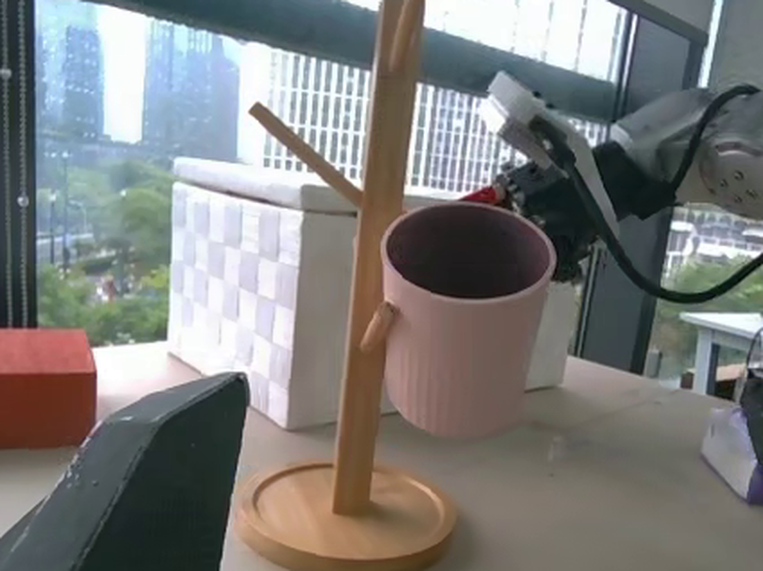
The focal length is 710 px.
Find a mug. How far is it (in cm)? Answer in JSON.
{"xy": [473, 309], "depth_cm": 32.1}
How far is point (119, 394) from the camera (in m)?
0.57
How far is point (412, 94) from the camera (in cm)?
34.6
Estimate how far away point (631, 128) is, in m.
0.42
